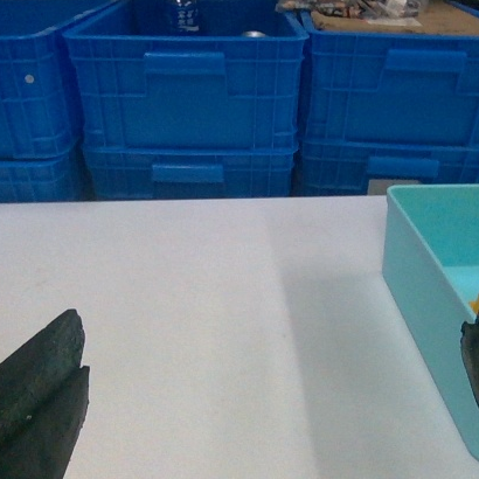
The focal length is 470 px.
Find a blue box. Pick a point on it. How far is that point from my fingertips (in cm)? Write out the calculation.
Where the fingertips would meet: pixel (280, 317), depth ~ 10.0 cm
Blue box: pixel (216, 88), depth ~ 62.7 cm
Forward = object depth - fingertip depth = 62.7 - 10.0 = 52.7 cm
Right of the fingertips ~ -3.9 cm
Down from the fingertips ~ -18.6 cm
Total distance = sqrt(forward**2 + right**2 + down**2) = sqrt(52.7**2 + (-3.9)**2 + (-18.6)**2) = 56.0 cm
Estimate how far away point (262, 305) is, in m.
0.468
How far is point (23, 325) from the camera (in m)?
0.445
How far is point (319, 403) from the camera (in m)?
0.369
